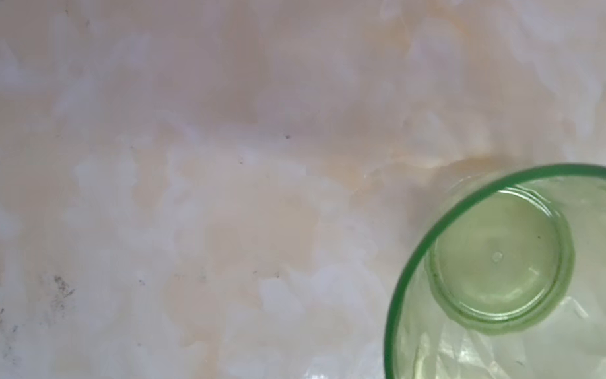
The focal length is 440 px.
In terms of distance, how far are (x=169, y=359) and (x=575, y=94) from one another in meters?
0.209

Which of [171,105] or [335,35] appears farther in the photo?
[171,105]

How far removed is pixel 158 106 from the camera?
8.15 inches

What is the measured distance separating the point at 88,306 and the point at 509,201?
19.1cm

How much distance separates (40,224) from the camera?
8.93 inches

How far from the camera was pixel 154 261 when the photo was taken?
216mm

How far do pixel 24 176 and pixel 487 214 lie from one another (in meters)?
0.200

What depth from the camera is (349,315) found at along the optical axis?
196 mm

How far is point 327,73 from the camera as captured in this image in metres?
0.187

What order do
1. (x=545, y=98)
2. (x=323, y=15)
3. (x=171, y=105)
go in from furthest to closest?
(x=171, y=105)
(x=323, y=15)
(x=545, y=98)

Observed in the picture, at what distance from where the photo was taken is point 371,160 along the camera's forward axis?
186 millimetres

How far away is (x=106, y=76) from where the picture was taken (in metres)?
0.211

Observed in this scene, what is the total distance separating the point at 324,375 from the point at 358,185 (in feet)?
0.271

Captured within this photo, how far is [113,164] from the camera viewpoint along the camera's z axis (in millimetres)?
215

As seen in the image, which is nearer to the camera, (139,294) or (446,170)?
(446,170)

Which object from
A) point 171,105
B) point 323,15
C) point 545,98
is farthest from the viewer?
point 171,105

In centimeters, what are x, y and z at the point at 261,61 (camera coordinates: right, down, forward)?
(-1.5, -4.9, 19.4)

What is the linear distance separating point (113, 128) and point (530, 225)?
18.1 centimetres

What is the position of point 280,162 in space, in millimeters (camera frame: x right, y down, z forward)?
(-8, -10, 196)

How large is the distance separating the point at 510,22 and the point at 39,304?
0.772ft

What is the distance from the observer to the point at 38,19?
21.6 centimetres

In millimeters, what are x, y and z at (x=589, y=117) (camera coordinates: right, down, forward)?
(117, -28, 161)

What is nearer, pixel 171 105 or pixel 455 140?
pixel 455 140
